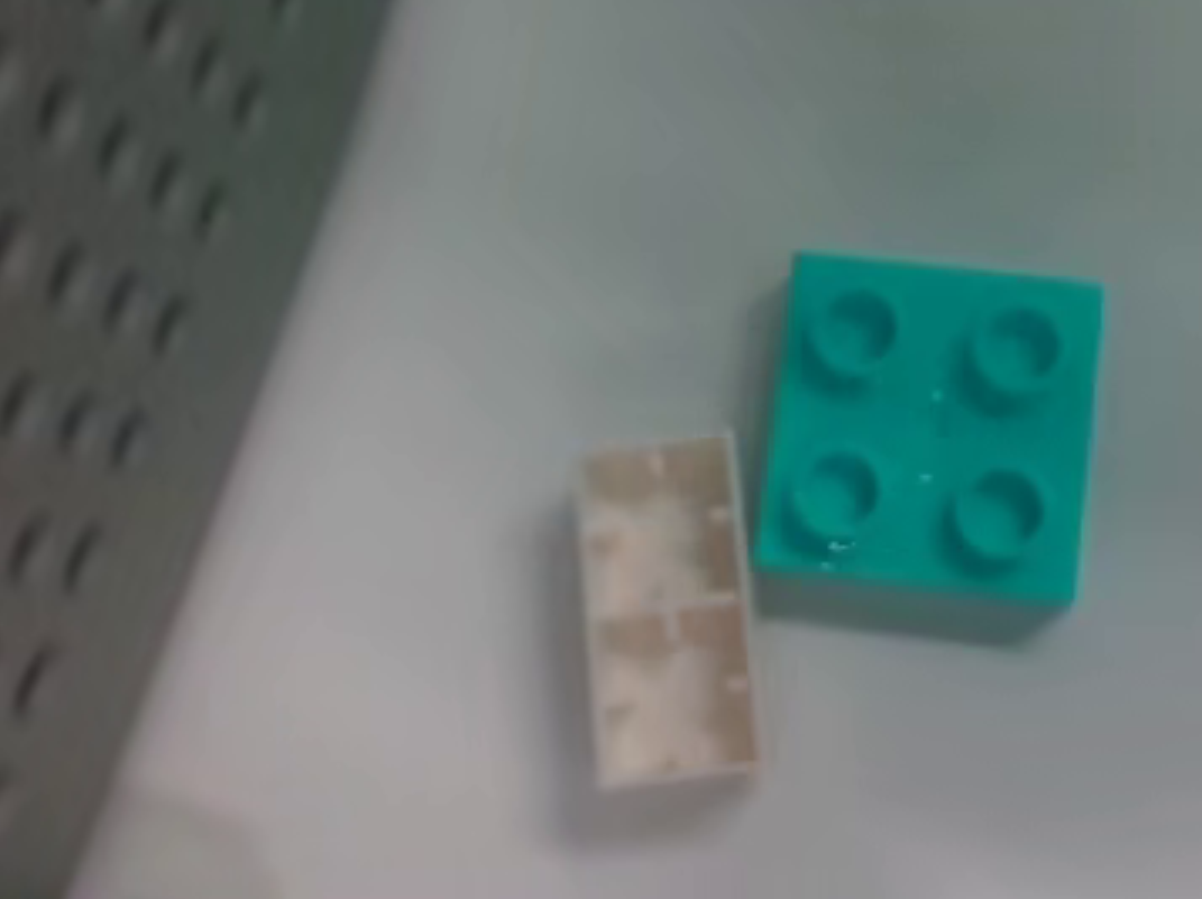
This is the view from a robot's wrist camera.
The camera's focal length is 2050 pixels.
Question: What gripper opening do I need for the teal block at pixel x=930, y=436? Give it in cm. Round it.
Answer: 3

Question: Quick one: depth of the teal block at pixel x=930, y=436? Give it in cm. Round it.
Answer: 20

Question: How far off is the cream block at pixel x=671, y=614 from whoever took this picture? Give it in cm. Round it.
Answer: 20

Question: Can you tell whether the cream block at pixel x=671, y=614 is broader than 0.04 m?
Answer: Nope.

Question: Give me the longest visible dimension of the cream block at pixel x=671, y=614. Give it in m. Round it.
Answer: 0.03

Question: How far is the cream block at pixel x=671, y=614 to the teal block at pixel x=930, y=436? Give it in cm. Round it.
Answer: 3

